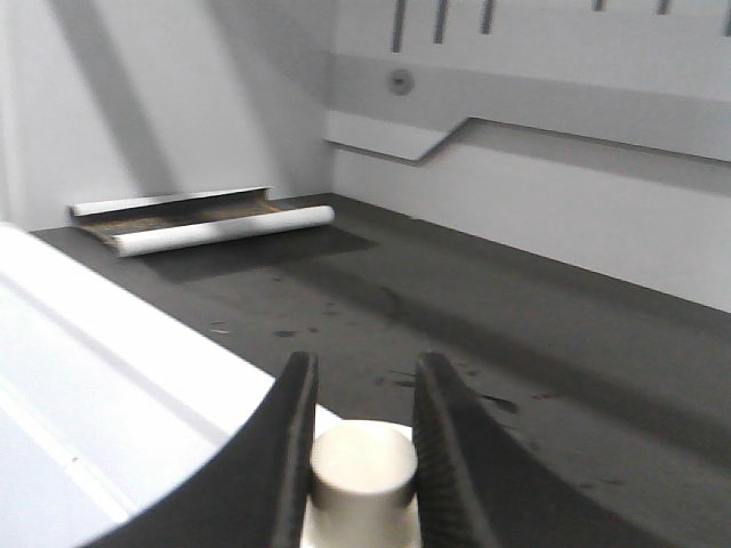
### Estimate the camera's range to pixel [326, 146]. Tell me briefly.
Looking through the camera, pixel [326, 146] is about 53.6 inches away.

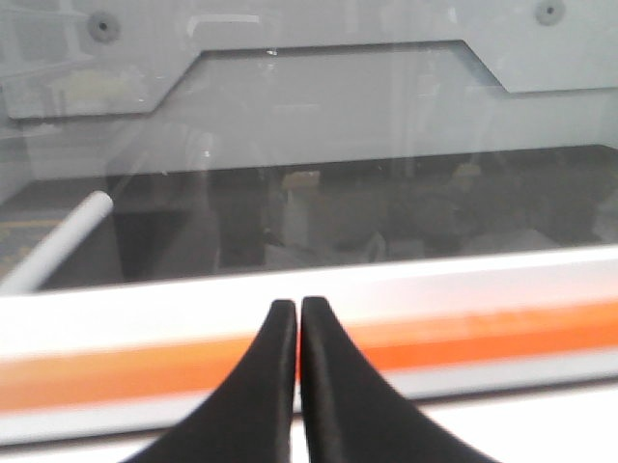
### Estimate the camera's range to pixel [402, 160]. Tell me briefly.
Looking through the camera, pixel [402, 160] is about 40.0 inches away.

